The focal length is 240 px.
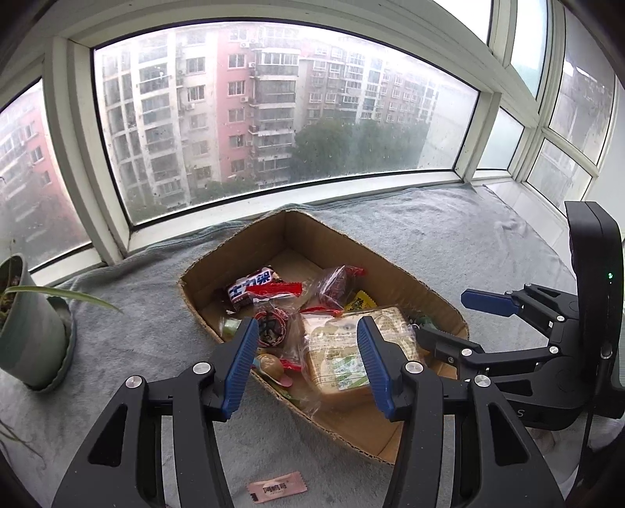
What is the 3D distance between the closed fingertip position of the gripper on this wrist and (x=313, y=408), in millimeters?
112

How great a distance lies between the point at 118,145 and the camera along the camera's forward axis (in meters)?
0.213

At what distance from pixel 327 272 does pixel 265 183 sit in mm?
202

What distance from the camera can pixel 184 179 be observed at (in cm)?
30.3

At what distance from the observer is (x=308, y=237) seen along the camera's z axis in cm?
29.9

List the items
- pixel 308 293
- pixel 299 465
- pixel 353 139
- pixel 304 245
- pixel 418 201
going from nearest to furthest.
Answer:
1. pixel 299 465
2. pixel 308 293
3. pixel 304 245
4. pixel 353 139
5. pixel 418 201

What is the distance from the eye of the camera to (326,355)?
0.192 meters

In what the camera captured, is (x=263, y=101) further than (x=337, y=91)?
No

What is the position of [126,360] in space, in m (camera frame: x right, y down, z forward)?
(-0.198, 0.110, 0.191)

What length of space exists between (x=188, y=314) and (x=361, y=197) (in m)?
0.363

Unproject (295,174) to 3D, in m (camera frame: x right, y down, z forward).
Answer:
(-0.021, -0.147, 0.395)

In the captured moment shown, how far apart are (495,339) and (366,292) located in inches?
8.40

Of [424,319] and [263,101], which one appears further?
[263,101]

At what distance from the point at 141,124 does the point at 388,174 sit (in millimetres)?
486

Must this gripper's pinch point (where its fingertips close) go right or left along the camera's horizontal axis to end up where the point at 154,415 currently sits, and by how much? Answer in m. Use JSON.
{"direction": "left", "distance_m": 0.054}

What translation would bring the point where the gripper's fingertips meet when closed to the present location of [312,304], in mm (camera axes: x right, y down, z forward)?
(5, 12, 118)

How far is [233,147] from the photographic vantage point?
1.019 ft

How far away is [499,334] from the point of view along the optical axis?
25.6 cm

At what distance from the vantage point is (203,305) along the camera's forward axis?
245mm

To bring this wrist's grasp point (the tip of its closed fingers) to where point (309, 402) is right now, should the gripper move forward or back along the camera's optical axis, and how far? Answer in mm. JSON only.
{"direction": "forward", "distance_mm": 52}

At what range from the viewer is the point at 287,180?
0.396 m

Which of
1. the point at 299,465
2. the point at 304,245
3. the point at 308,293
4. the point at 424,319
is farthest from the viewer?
the point at 304,245

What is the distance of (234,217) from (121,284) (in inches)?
7.76

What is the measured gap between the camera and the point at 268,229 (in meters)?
0.285

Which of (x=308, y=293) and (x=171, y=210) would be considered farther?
(x=171, y=210)

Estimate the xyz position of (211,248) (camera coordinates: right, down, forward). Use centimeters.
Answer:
(-13.5, -1.6, 31.8)

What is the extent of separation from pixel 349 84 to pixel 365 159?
0.165m
